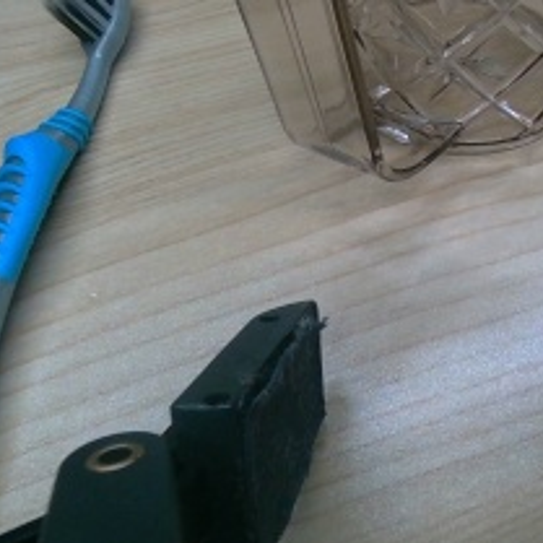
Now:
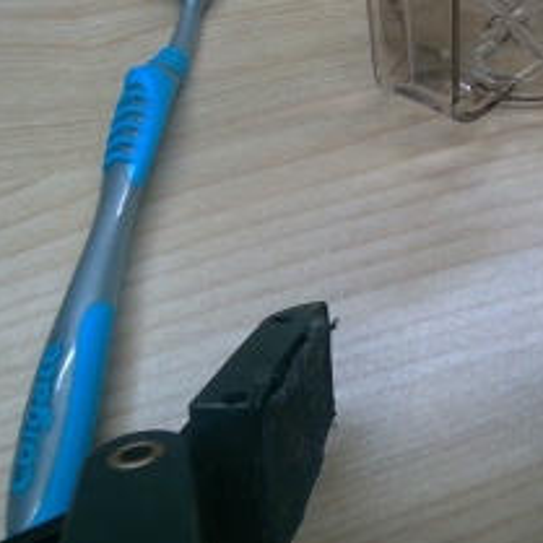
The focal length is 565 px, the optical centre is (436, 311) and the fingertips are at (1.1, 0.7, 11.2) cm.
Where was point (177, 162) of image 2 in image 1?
[71, 241]
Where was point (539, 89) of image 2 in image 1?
[490, 132]
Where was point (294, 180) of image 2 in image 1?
[205, 257]
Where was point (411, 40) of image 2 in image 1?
[315, 94]
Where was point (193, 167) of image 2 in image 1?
[89, 247]
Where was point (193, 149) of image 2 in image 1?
[90, 225]
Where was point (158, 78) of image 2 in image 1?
[46, 147]
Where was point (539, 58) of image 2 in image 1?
[484, 99]
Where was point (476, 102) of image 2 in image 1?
[415, 153]
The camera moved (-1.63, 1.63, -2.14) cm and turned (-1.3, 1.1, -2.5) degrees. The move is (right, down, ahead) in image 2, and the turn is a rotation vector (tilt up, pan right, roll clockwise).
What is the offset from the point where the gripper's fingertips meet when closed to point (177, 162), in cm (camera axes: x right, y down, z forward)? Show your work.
Match in image 1: (71, 241)
Lens distortion: small
Without the rotation = (71, 241) rotated by (1.3, -1.1, 2.5) degrees = (58, 211)
Disparity in x = 58 - 177 = -119 px
Pixels from centre = 58 - 436 = -378 px
Depth = (focal length * move right - pixels from centre * move ahead) / disparity = (565 * (-1.63) - (-378) * (-2.14)) / (-119) = (-920.95 - 808.92) / (-119) = -1729.87 / (-119) = 14.5 cm
Right of the camera = (x - centre x) * depth / focal length = (177 - 436) * 14.5 / 565 = -6.6 cm
Down from the camera = (y - centre y) * depth / focal length = (162 - 311) * 14.5 / 565 = -3.8 cm
From the fingertips = (right, down, depth) - fingertips = (-6.6, -3.8, 14.5) - (1.1, 0.7, 11.2) = (-7.7, -4.5, 3.3) cm
Would the fingertips close on that exact spot? no
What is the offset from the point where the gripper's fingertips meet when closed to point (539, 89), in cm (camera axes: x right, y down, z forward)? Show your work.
Match in image 1: (490, 132)
Lens distortion: small
Without the rotation = (490, 132) rotated by (1.3, -1.1, 2.5) degrees = (488, 120)
Disparity in x = 488 - 539 = -51 px
Pixels from centre = 488 - 436 = 52 px
Depth = (focal length * move right - pixels from centre * move ahead) / disparity = (565 * (-1.63) - 52 * (-2.14)) / (-51) = (-920.95 - (-111.28)) / (-51) = -809.67 / (-51) = 15.9 cm
Right of the camera = (x - centre x) * depth / focal length = (539 - 436) * 15.9 / 565 = 2.9 cm
Down from the camera = (y - centre y) * depth / focal length = (89 - 311) * 15.9 / 565 = -6.2 cm
From the fingertips = (right, down, depth) - fingertips = (2.9, -6.2, 15.9) - (1.1, 0.7, 11.2) = (1.8, -6.9, 4.7) cm
Would the fingertips close on that exact spot? no
